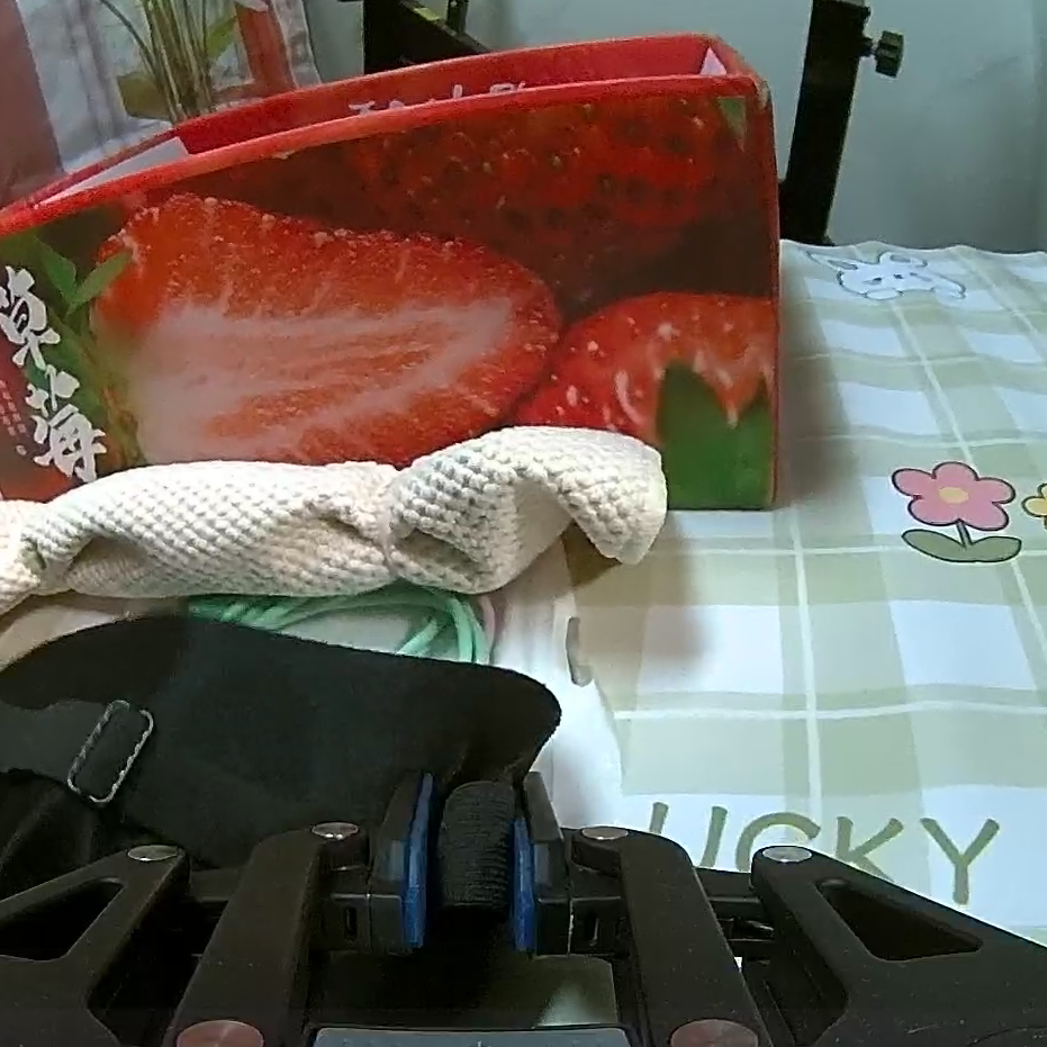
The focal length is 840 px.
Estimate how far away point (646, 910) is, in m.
0.076
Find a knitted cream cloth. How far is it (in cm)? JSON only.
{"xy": [467, 515], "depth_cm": 19.2}
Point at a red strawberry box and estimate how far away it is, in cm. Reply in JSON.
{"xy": [398, 265], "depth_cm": 21.7}
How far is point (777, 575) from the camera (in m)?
0.220
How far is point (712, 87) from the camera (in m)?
0.166
